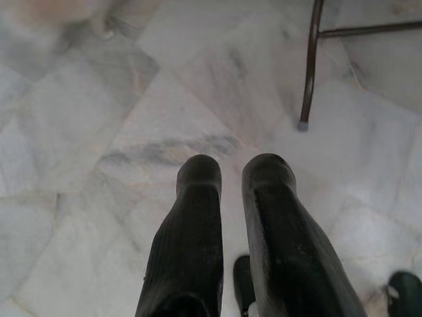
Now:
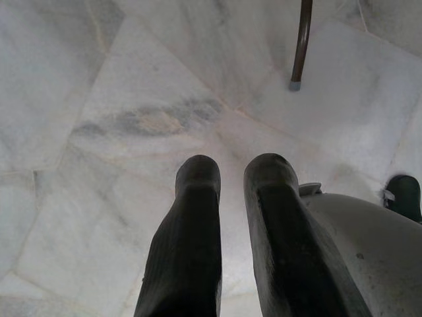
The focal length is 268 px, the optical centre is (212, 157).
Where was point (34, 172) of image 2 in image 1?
[58, 194]
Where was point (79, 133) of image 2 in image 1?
[106, 160]
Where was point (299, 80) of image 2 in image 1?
[306, 122]
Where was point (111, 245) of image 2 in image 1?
[121, 272]
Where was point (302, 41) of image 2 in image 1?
[309, 89]
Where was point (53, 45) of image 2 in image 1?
[96, 88]
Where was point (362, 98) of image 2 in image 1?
[362, 140]
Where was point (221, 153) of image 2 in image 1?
[236, 184]
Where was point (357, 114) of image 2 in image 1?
[359, 154]
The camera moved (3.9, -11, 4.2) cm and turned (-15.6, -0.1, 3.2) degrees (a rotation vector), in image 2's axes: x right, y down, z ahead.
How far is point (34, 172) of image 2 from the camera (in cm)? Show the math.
Match in image 1: (58, 194)
Lens distortion: small
With the camera's turn undone = (58, 194) rotated by (15.6, 0.1, -3.2) degrees = (60, 129)
Disparity in y = 129 - 172 = -43 px
Pixels from centre = 129 - 157 = -28 px
Depth = (focal length · move down - pixels from centre · move ahead) / disparity = (268 · (-11) - (-28) · 4.2) / (-43) = (-2948 - (-117.6)) / (-43) = -2830.4 / (-43) = 65.8 cm
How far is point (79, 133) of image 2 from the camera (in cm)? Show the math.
Match in image 1: (106, 160)
Lens distortion: small
With the camera's turn undone = (106, 160) rotated by (15.6, 0.1, -3.2) degrees = (101, 92)
Disparity in y = 92 - 133 = -41 px
Pixels from centre = 92 - 157 = -65 px
Depth = (focal length · move down - pixels from centre · move ahead) / disparity = (268 · (-11) - (-65) · 4.2) / (-41) = (-2948 - (-273)) / (-41) = -2675 / (-41) = 65.2 cm
